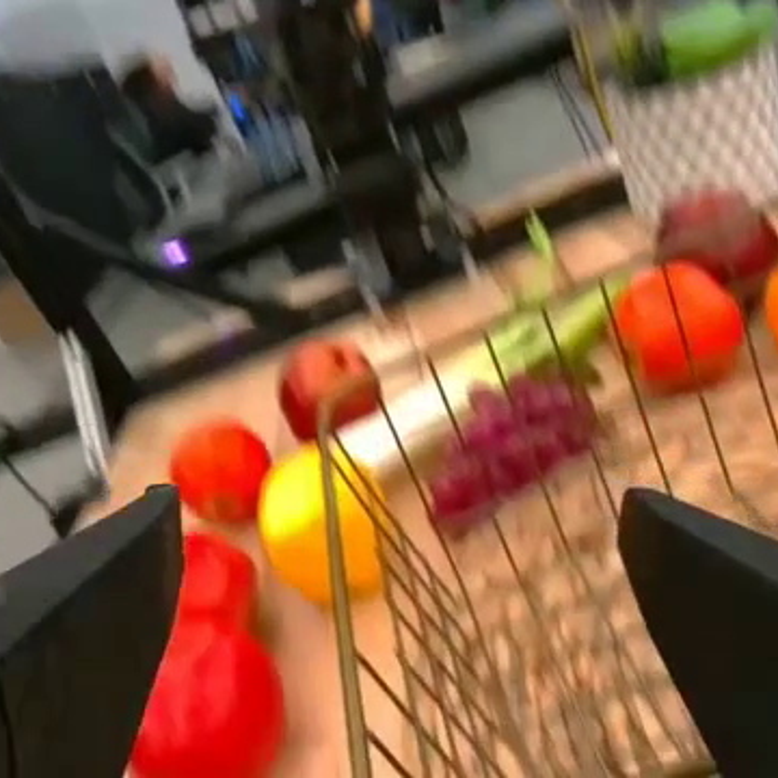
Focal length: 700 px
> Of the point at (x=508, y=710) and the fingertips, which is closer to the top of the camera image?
the fingertips
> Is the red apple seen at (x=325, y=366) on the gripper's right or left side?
left
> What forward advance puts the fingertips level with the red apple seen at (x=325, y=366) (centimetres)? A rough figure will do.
approximately 39 centimetres
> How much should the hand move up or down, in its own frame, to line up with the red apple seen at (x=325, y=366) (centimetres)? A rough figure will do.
down by 10 centimetres
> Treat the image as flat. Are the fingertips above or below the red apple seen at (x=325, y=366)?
below
